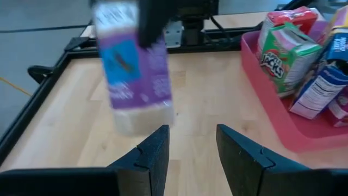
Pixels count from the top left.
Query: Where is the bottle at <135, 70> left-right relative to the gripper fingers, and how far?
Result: left: 0.032 m
